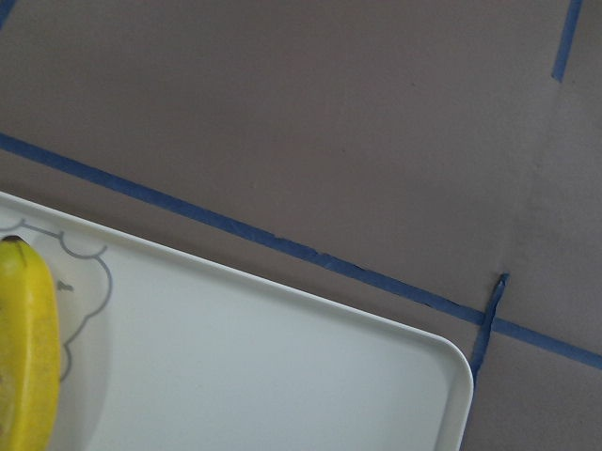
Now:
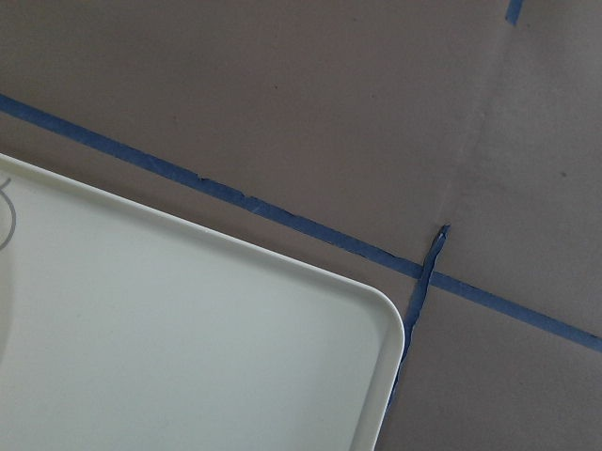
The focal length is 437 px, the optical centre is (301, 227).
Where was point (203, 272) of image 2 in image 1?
[283, 326]
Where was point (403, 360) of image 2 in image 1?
[472, 404]
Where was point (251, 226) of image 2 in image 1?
[325, 282]
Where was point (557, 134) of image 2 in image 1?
out of view
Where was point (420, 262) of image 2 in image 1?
[482, 309]
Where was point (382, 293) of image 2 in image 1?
[451, 342]
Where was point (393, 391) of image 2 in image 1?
[464, 435]
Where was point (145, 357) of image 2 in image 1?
[234, 409]
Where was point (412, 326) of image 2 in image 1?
[477, 371]
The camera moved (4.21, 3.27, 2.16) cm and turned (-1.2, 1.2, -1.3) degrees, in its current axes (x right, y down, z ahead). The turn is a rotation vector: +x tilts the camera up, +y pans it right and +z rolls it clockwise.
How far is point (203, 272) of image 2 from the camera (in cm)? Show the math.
In image 1: (283, 326)
Lens distortion: small
Without the rotation = (283, 326) rotated by (1.2, -1.2, 1.3) degrees = (272, 316)
Disparity in x = 272 - 203 = 69 px
Pixels from centre = 272 - 301 = -29 px
Depth = (focal length × move right - pixels from centre × move ahead) / disparity = (437 × 4.21 - (-29) × 2.16) / 69 = (1839.77 - (-62.64)) / 69 = 1902.41 / 69 = 27.6 cm
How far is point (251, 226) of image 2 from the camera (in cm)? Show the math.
In image 1: (325, 282)
Lens distortion: small
Without the rotation = (325, 282) rotated by (1.2, -1.2, 1.3) degrees = (315, 273)
Disparity in x = 315 - 251 = 64 px
Pixels from centre = 315 - 301 = 14 px
Depth = (focal length × move right - pixels from centre × move ahead) / disparity = (437 × 4.21 - 14 × 2.16) / 64 = (1839.77 - 30.24) / 64 = 1809.53 / 64 = 28.3 cm
